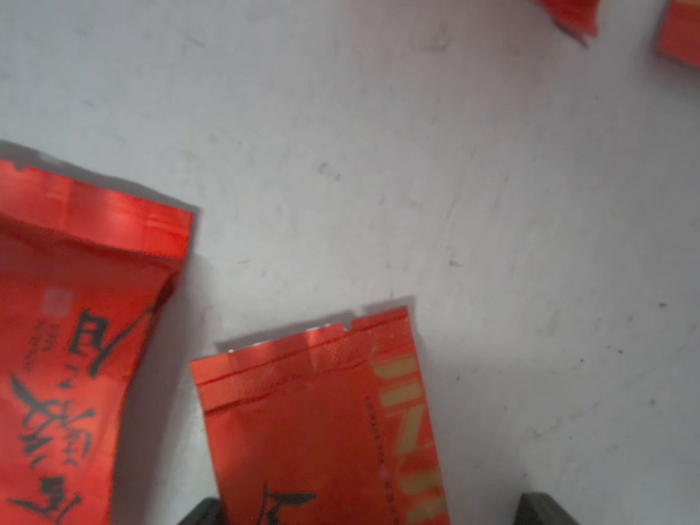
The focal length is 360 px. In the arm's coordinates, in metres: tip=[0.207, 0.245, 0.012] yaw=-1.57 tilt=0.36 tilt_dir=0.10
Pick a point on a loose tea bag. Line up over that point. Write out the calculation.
Loose tea bag: at (327, 440)
Where the gripper would land: (343, 503)
Offset right in the image ≈ -0.003 m
Offset up in the image ≈ 0.022 m
Image right, in the arm's axes = (cos(yaw), sin(yaw)) = (cos(-1.57), sin(-1.57)) = (0.001, -1.000)
Image up, in the arm's axes = (-sin(yaw), cos(yaw)) = (1.000, 0.001)
Move = offset right · image right + offset up · image up = -0.003 · (0.001, -1.000) + 0.022 · (1.000, 0.001) = (0.022, 0.003) m
Goal = tip + move = (0.207, 0.245) + (0.022, 0.003) = (0.229, 0.248) m
Distance to move = √(0.022² + 0.003²) = 0.022 m
Lined up before moving (within 0.02 m)? 0.022 ≥ 0.02, so no
